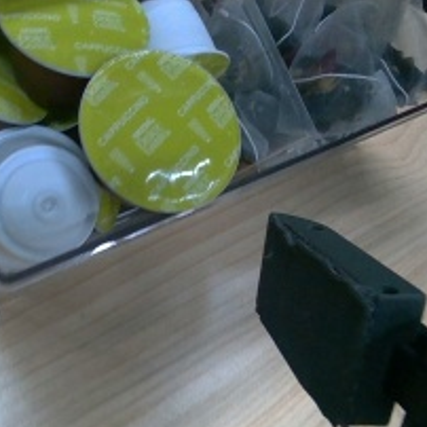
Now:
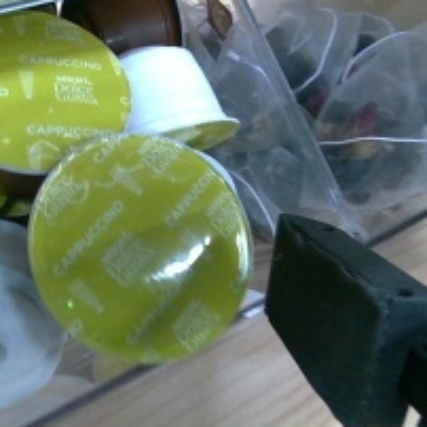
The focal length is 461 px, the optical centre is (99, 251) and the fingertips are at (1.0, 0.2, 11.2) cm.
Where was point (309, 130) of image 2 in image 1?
[287, 70]
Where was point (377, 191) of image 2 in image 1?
[336, 120]
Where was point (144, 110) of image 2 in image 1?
[157, 43]
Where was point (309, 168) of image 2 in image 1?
[285, 102]
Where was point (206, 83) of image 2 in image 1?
[202, 25]
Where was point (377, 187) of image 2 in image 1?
[336, 117]
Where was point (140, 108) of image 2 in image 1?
[155, 40]
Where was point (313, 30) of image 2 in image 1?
[289, 0]
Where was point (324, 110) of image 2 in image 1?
[295, 60]
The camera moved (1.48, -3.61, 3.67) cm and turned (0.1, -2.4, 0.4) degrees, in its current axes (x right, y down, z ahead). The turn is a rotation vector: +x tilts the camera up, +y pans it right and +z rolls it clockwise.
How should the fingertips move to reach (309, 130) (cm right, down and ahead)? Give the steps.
In image 1: (287, 70)
Lens distortion: small
Without the rotation = (287, 70) rotated by (-0.1, 2.4, -0.4) degrees = (308, 66)
Disparity in y = 66 − 130 = -64 px
Pixels from centre = 66 − 251 = -185 px
Depth = (focal length × move down − pixels from centre × move ahead) ÷ disparity = (461 × (-3.61) − (-185) × 3.67) ÷ (-64) = (-1664.21 − (-678.95)) ÷ (-64) = -985.26 ÷ (-64) = 15.4 cm
Right of the camera = (x − centre x) × depth ÷ focal length = (309 − 99) × 15.4 ÷ 461 = 7.0 cm
Down from the camera = (y − centre y) × depth ÷ focal length = (130 − 251) × 15.4 ÷ 461 = -4.0 cm
Offset = (right, down, depth) − fingertips = (7.0, -4.0, 15.4) − (1.0, 0.2, 11.2) = (6.0, -4.2, 4.2) cm
If I closed now, would that point be between the fingertips? no
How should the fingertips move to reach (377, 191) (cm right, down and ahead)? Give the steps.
In image 1: (336, 120)
Lens distortion: small
Without the rotation = (336, 120) rotated by (-0.1, 2.4, -0.4) degrees = (360, 116)
Disparity in y = 116 − 191 = -75 px
Pixels from centre = 116 − 251 = -135 px
Depth = (focal length × move down − pixels from centre × move ahead) ÷ disparity = (461 × (-3.61) − (-135) × 3.67) ÷ (-75) = (-1664.21 − (-495.45)) ÷ (-75) = -1168.76 ÷ (-75) = 15.6 cm
Right of the camera = (x − centre x) × depth ÷ focal length = (377 − 99) × 15.6 ÷ 461 = 9.4 cm
Down from the camera = (y − centre y) × depth ÷ focal length = (191 − 251) × 15.6 ÷ 461 = -2.0 cm
Offset = (right, down, depth) − fingertips = (9.4, -2.0, 15.6) − (1.0, 0.2, 11.2) = (8.4, -2.2, 4.4) cm
If I closed now, would that point be between the fingertips? no
